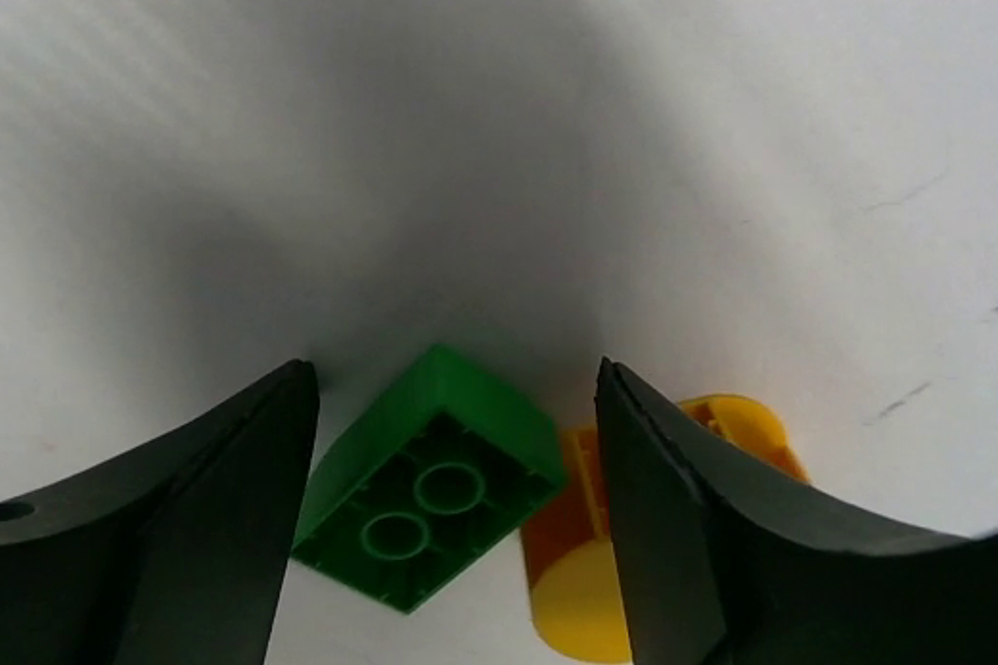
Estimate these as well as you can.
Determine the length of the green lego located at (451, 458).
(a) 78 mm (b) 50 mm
b
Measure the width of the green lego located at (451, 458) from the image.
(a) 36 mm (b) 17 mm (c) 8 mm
a
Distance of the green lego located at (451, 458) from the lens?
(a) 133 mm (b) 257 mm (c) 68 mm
a
